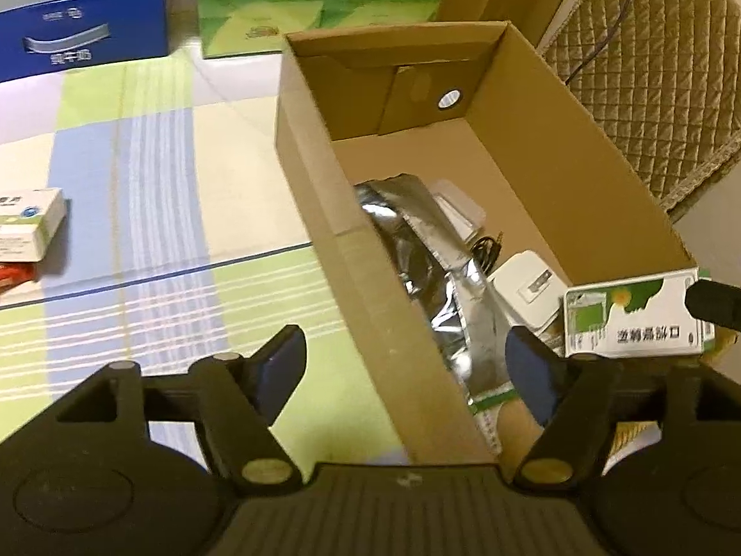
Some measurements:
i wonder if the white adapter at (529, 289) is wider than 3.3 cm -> Yes.
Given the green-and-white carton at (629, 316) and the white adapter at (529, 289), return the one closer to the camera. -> The green-and-white carton.
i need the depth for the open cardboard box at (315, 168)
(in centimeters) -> ~31.4 cm.
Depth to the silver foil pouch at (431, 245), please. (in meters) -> ~0.304 m.
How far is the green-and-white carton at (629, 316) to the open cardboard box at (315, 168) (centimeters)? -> ~24.0 cm.
